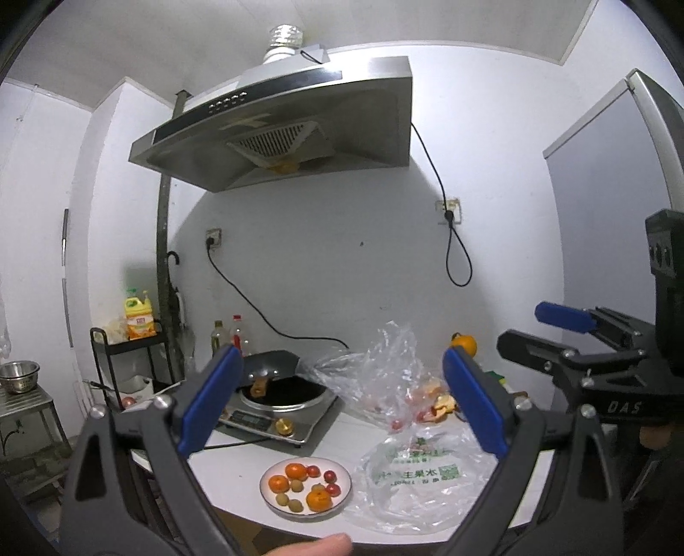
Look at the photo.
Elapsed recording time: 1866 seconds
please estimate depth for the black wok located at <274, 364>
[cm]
around 77.1 cm

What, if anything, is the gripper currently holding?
The gripper is open and is not holding anything.

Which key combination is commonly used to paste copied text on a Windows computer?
Ctrl + V

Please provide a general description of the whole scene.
The photo shows a simple kitchen area with white walls and a large metal range hood mounted above a white table. On the table are a dark wok on a cooker, a plate of assorted small fruits, and clear plastic bags. A black rack holding a yellow bottle stands to the left, beside a stand with a metal bowl.

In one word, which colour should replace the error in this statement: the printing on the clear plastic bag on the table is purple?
Green

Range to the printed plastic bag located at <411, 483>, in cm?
around 39.3 cm

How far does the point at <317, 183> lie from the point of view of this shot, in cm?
around 100.6 cm

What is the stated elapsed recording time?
The stated elapsed recording time is 1866 seconds.

